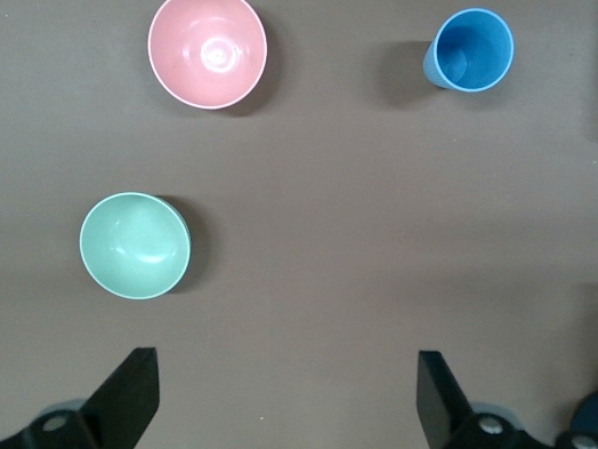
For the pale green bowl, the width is thirteen centimetres.
